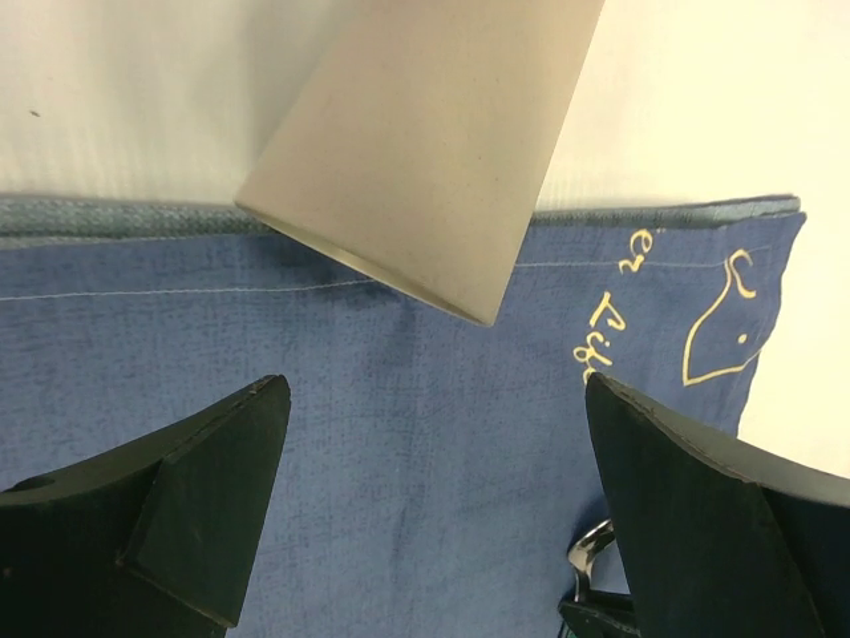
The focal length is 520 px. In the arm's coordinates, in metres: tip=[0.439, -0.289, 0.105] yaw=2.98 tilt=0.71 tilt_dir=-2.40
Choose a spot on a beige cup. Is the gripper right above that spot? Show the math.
Beige cup: at (405, 162)
Spot straight below the gripper: (354, 316)
Gap right in the picture ≈ -0.003 m
Gap up in the picture ≈ 0.061 m
Picture right, in the arm's axes = (cos(yaw), sin(yaw)) = (cos(2.98), sin(2.98)) = (-0.987, 0.161)
Picture up, in the arm's axes = (-sin(yaw), cos(yaw)) = (-0.161, -0.987)
Move = gap right × picture right + gap up × picture up = -0.003 × (-0.987, 0.161) + 0.061 × (-0.161, -0.987) = (-0.007, -0.061) m
Target = tip + move = (0.439, -0.289) + (-0.007, -0.061) = (0.432, -0.350) m
Distance to move = √((-0.007)² + (-0.061)²) = 0.061 m
Lined up (within 0.02 m)? 0.061 ≥ 0.02, so no
